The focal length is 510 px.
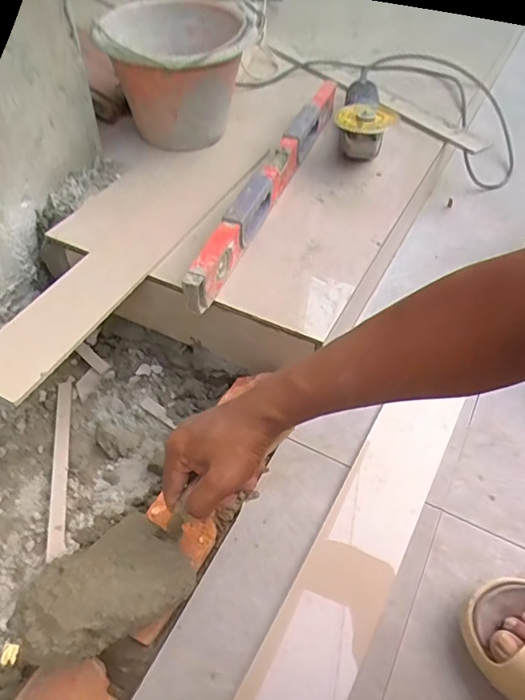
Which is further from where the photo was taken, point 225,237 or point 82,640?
point 225,237

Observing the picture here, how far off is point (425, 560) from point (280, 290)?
0.355m

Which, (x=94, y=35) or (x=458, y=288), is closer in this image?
(x=458, y=288)

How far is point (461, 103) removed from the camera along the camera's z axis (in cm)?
98.1

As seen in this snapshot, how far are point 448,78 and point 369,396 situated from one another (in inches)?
35.42

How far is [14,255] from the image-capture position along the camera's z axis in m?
0.752

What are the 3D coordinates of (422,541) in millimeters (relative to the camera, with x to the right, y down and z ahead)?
(174, 209, 549)

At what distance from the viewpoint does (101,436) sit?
67.2cm

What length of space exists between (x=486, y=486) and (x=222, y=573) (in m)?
0.325

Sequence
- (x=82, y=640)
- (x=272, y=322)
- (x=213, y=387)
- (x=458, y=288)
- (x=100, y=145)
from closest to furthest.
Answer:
(x=458, y=288) < (x=82, y=640) < (x=272, y=322) < (x=213, y=387) < (x=100, y=145)

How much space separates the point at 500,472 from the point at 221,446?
0.395 m

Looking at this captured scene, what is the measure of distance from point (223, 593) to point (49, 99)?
26.67 inches

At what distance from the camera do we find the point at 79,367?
0.769 meters

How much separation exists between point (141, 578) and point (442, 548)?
0.326m

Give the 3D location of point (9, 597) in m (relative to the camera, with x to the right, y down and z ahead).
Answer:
(-0.282, 0.276, 0.547)

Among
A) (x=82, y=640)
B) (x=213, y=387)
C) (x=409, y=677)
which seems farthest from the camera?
(x=213, y=387)

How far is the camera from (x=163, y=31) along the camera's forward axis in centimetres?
84.4

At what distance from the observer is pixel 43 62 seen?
686 mm

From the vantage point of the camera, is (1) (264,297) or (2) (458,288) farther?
(1) (264,297)

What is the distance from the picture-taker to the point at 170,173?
0.808 metres

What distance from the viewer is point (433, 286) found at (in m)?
0.361

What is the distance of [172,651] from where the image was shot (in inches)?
18.25

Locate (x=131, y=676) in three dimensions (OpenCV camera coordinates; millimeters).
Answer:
(-126, 313, 468)
